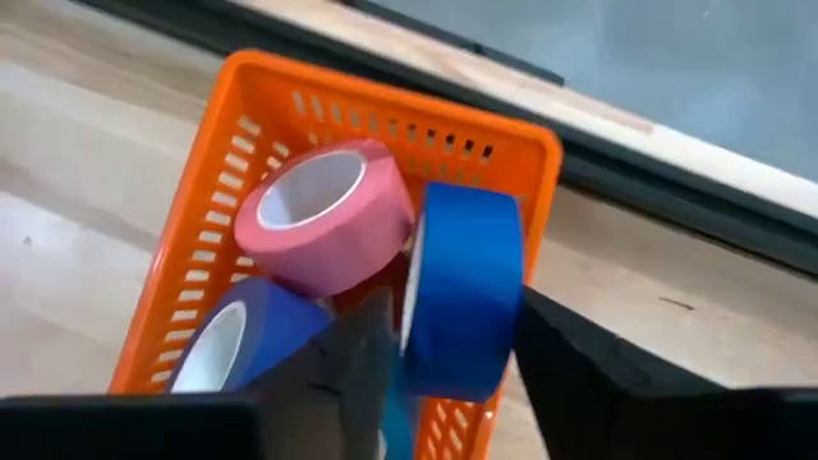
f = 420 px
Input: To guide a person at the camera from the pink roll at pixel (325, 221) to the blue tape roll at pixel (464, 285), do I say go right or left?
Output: right
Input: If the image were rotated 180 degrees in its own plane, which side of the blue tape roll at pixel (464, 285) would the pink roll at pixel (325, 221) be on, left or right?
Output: right
